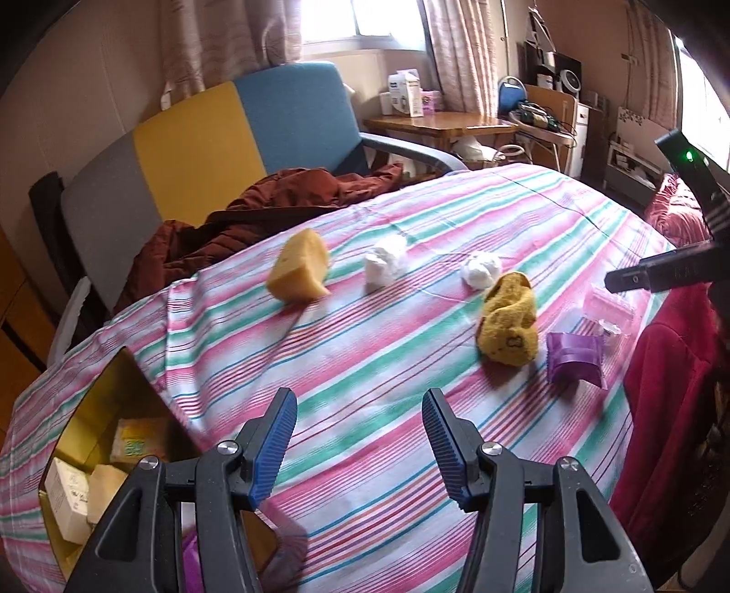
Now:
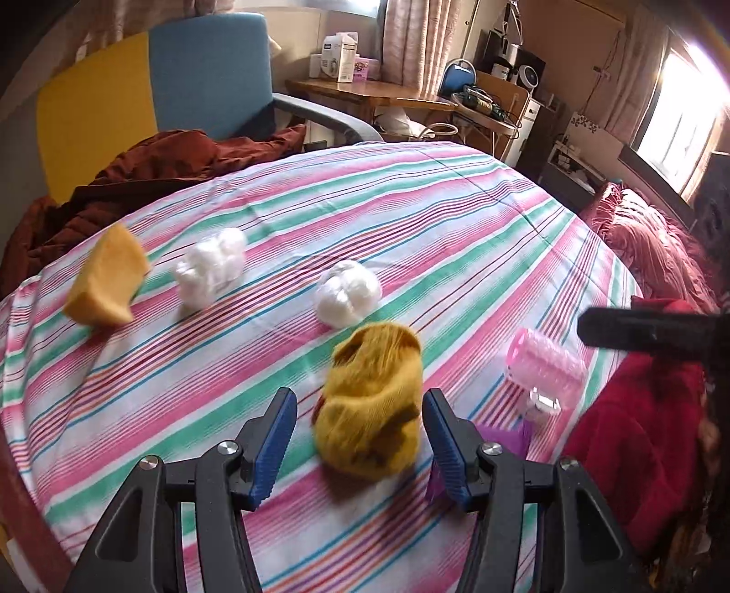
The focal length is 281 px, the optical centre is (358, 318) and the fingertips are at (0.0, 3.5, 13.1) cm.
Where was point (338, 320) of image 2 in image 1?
[482, 282]
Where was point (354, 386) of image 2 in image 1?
[502, 302]
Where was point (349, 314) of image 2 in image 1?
[488, 278]
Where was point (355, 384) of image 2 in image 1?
[503, 301]
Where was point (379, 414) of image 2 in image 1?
[519, 312]
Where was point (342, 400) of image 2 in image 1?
[498, 309]
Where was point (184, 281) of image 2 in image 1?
[373, 266]
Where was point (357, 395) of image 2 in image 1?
[505, 306]
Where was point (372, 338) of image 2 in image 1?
[508, 279]
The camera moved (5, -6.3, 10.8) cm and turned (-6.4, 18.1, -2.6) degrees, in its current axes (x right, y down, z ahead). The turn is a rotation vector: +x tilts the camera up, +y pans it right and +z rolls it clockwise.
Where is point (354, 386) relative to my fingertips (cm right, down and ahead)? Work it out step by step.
Same point in image 1: (502, 302)
Lens distortion: small
With the camera's turn undone = (502, 302) rotated by (6.4, -18.1, 2.6) degrees = (405, 277)
Disparity in y = 277 - 386 = -109 px
Pixels from centre = 277 - 318 = -41 px
Depth = (focal length * move down - pixels from centre * move ahead) / disparity = (281 * (-6.3) - (-41) * 10.8) / (-109) = (-1770.3 - (-442.8)) / (-109) = -1327.5 / (-109) = 12.2 cm
Right of the camera = (x - centre x) * depth / focal length = (354 - 358) * 12.2 / 281 = -0.2 cm
Down from the camera = (y - centre y) * depth / focal length = (386 - 318) * 12.2 / 281 = 3.0 cm
From the fingertips = (right, down, depth) - fingertips = (-0.2, 3.0, 12.2) - (0.0, 3.5, 13.1) = (-0.2, -0.5, -0.9) cm
Between the fingers? yes
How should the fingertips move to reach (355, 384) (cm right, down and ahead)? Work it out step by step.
Same point in image 1: (503, 301)
Lens distortion: noticeable, but triangulation still works here
With the camera's turn undone = (503, 301) rotated by (6.4, -18.1, 2.6) degrees = (406, 276)
Disparity in y = 276 - 384 = -108 px
Pixels from centre = 276 - 318 = -42 px
Depth = (focal length * move down - pixels from centre * move ahead) / disparity = (281 * (-6.3) - (-42) * 10.8) / (-108) = (-1770.3 - (-453.6)) / (-108) = -1316.7 / (-108) = 12.2 cm
Right of the camera = (x - centre x) * depth / focal length = (355 - 358) * 12.2 / 281 = -0.1 cm
Down from the camera = (y - centre y) * depth / focal length = (384 - 318) * 12.2 / 281 = 2.9 cm
From the fingertips = (right, down, depth) - fingertips = (-0.1, 2.9, 12.2) - (0.0, 3.5, 13.1) = (-0.1, -0.6, -0.9) cm
Between the fingers? yes
